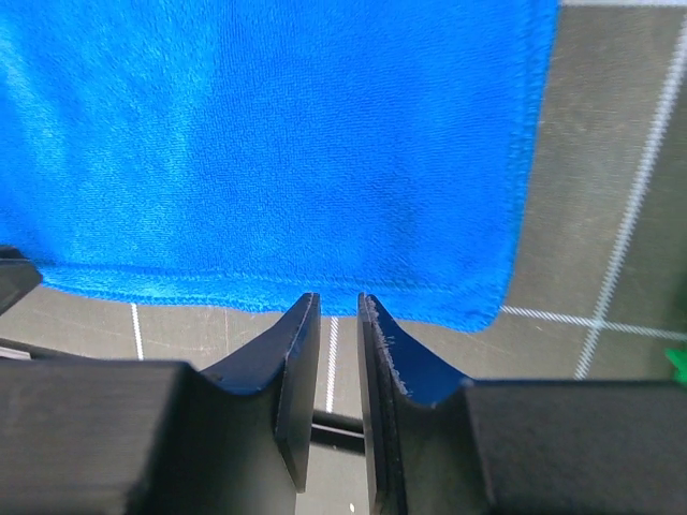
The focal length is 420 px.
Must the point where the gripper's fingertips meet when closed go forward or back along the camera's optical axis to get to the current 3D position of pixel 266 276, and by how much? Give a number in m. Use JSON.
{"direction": "forward", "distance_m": 0.038}

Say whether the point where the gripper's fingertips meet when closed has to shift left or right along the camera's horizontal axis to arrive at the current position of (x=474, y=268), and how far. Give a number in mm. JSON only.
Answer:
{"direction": "right", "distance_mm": 53}

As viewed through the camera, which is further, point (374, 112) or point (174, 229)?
point (174, 229)

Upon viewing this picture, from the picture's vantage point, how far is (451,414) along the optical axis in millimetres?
43

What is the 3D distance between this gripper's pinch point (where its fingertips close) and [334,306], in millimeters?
34

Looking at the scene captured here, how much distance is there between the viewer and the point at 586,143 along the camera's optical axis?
0.465 feet

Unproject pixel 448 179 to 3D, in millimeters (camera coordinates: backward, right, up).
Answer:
(-156, 38, 29)

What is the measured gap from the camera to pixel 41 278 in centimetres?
20.0

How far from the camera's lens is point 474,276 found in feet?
0.54

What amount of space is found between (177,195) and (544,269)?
0.15m

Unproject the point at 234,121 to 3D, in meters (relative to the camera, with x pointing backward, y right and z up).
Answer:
(-0.167, -0.044, 0.054)

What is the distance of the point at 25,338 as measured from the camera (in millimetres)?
248

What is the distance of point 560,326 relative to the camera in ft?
0.54

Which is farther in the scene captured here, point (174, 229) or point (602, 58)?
point (174, 229)

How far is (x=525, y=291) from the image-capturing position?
0.16 metres

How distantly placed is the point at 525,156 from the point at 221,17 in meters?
0.12

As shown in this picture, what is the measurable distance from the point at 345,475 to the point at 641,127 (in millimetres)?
202

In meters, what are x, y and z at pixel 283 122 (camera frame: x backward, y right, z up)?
(-0.162, -0.024, 0.052)

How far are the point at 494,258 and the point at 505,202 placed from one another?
2.2 cm

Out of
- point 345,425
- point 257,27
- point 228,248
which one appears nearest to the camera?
point 257,27

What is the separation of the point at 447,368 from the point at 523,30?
0.368 feet

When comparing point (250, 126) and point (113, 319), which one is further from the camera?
point (113, 319)

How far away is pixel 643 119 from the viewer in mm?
135

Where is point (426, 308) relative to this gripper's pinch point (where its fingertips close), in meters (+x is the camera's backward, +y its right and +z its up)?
(-0.023, 0.036, -0.003)

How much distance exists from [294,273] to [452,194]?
7.4 cm

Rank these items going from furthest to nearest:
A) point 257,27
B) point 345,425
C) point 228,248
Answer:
point 345,425
point 228,248
point 257,27

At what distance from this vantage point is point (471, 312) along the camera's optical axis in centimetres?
16.8
